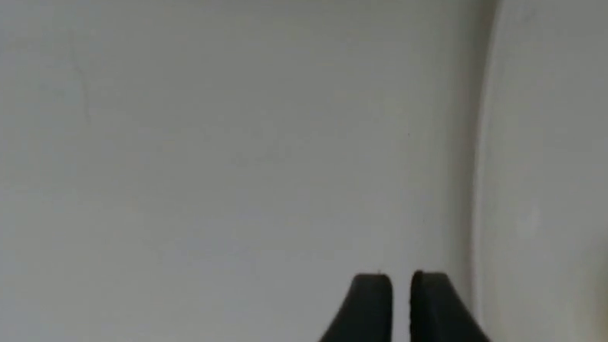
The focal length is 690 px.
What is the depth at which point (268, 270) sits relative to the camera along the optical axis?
0.23 metres

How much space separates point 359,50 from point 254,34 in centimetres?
3.7

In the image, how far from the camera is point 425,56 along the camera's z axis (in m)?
0.24

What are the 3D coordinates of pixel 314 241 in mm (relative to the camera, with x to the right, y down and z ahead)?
(4, 24, 237)

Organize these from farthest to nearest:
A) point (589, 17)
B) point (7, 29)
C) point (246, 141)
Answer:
point (589, 17), point (246, 141), point (7, 29)

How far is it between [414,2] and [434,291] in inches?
6.08

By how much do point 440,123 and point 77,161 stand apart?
0.12 m

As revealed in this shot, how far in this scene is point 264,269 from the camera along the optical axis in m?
0.23

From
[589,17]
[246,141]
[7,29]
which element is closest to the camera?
[7,29]

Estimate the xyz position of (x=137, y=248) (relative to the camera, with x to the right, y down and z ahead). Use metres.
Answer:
(-0.050, 0.023, 0.218)

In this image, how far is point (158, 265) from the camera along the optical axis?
0.723 feet

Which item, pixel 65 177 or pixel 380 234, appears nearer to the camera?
pixel 65 177

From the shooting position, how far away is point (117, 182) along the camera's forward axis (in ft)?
0.70

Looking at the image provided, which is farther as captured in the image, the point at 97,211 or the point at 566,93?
the point at 566,93

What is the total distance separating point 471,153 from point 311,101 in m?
0.07

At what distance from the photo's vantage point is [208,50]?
21.8cm

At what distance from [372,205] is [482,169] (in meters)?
0.05

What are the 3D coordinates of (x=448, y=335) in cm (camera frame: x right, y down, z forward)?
(1.9, 2.2, 9.3)

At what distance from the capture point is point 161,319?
0.22 metres

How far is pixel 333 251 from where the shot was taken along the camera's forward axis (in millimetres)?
239

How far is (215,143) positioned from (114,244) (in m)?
0.04

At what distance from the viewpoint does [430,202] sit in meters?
0.25

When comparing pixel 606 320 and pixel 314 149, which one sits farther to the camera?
pixel 606 320
